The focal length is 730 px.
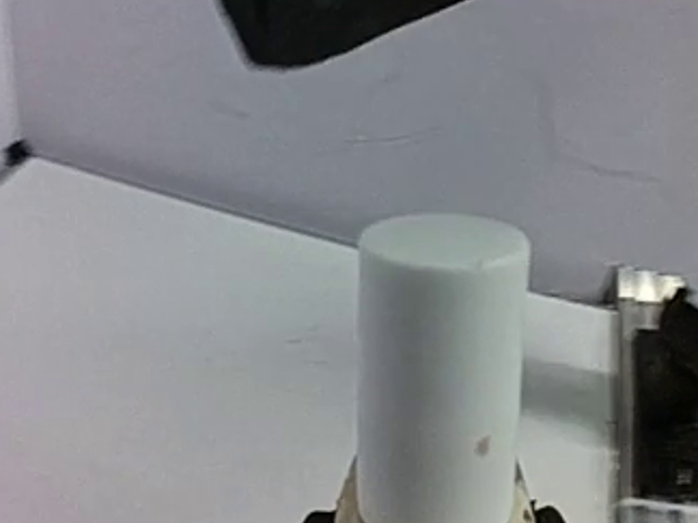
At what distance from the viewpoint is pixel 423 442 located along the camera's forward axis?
6.9 centimetres

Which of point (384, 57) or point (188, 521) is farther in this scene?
point (384, 57)

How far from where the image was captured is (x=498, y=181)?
735 millimetres

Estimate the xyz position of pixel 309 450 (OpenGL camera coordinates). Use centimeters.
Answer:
(-3.3, -15.1, -57.5)

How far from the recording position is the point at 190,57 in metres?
0.75

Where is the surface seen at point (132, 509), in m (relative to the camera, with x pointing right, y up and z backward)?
(-0.163, -0.186, -0.515)

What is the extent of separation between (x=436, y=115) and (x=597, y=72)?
0.541 ft

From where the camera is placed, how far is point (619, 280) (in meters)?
0.75

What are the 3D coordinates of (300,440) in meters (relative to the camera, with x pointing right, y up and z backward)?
(-0.040, -0.144, -0.583)

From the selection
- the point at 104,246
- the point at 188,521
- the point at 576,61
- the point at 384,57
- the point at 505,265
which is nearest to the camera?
the point at 505,265

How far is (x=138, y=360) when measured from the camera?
2.066 feet

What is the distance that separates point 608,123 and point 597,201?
3.46 inches

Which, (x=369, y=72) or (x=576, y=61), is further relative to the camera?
(x=369, y=72)

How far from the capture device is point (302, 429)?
59.1 centimetres

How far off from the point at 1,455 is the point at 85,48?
1.526 feet

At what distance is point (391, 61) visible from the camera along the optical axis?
2.267 feet

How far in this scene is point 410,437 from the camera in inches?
2.72

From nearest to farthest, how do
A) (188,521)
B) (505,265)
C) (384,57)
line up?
1. (505,265)
2. (188,521)
3. (384,57)

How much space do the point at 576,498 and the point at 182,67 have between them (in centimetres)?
57.6

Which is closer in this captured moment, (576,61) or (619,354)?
(576,61)

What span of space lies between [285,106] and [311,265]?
0.548 feet

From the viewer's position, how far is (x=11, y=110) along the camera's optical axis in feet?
2.81

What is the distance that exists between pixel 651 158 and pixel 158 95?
0.53 m
